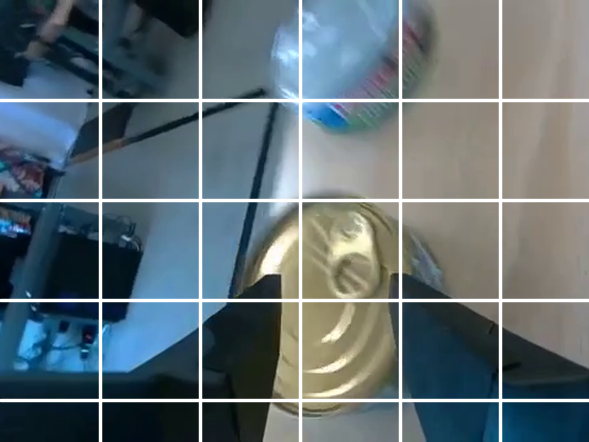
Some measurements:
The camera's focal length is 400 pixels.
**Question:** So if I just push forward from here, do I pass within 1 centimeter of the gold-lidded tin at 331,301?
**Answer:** no

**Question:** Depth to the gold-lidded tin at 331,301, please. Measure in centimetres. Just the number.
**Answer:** 15.0

